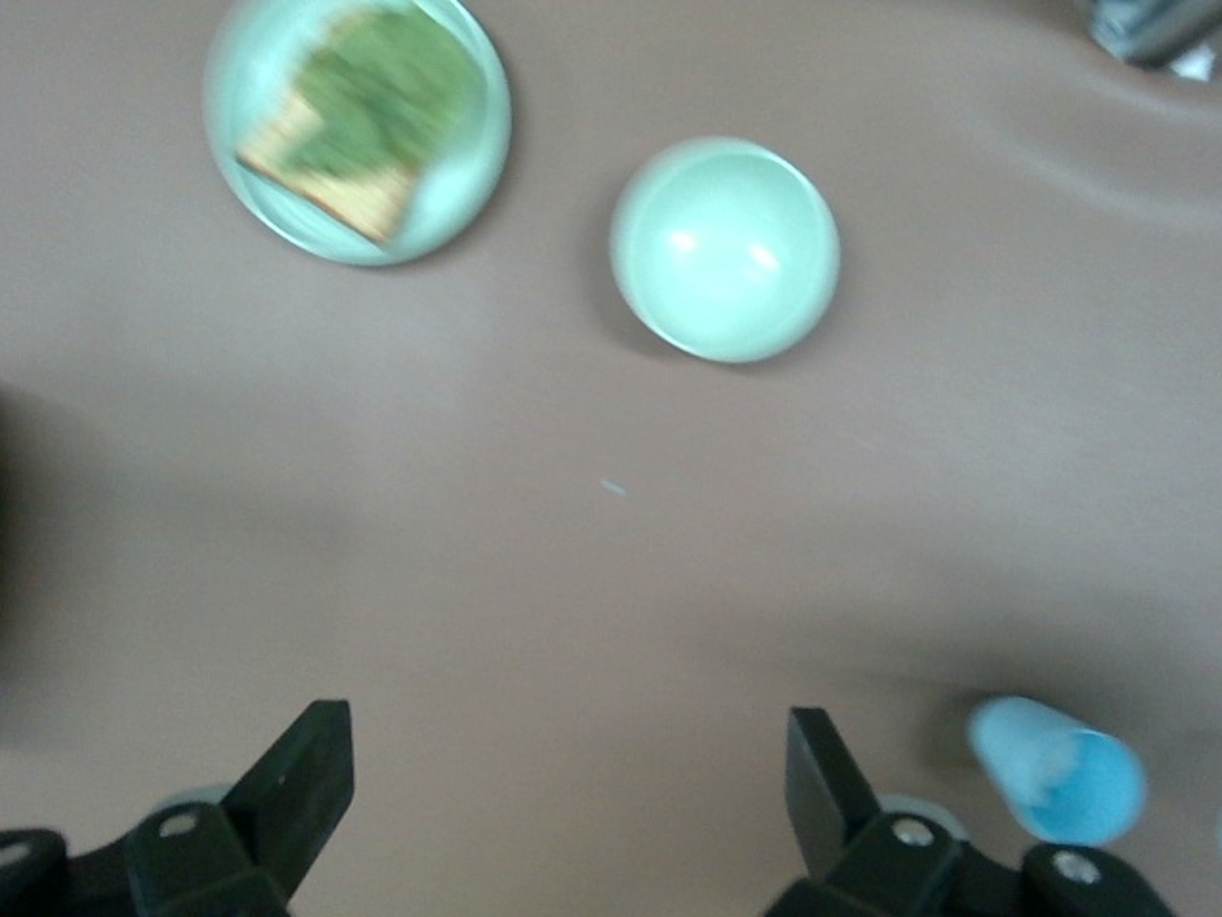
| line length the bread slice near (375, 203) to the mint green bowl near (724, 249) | 24.1 centimetres |
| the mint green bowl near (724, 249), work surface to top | 4.0 centimetres |
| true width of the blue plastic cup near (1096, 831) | 7.4 centimetres |
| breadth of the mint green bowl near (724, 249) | 16.4 centimetres |
